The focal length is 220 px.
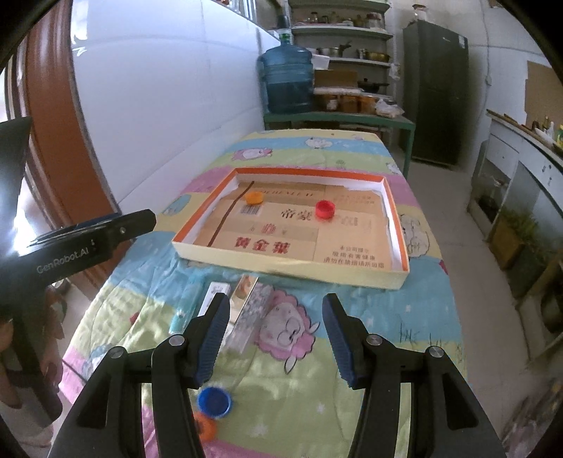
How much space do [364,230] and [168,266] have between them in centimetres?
28.8

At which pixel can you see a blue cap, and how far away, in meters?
[214, 402], 0.151 meters

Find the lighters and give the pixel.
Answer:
(246,310)

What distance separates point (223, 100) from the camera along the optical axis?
59.4 cm

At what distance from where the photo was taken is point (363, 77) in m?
1.624

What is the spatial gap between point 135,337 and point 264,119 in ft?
3.658

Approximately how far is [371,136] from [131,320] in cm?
82.8

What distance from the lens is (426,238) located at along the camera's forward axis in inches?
10.86

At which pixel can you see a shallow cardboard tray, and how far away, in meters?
(282, 262), 0.237 meters

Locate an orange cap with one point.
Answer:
[206, 426]

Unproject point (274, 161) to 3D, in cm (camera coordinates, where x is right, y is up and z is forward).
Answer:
(-0.7, 19.6, 51.3)

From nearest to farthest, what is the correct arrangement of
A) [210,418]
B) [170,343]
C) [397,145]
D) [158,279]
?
[170,343], [210,418], [158,279], [397,145]

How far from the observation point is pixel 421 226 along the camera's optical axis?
30.0 cm

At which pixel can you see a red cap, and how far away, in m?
(324,210), 0.323 m

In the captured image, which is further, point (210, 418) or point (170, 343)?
point (210, 418)

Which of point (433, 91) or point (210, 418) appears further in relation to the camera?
point (433, 91)

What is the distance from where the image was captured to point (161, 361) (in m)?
0.060

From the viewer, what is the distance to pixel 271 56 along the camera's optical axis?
0.795 m

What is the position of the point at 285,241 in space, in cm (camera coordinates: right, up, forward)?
(1.0, 0.0, 29.6)

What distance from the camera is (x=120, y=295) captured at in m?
0.247

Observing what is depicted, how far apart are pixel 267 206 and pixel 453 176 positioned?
210.3 centimetres

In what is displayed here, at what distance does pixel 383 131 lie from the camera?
1.756 m
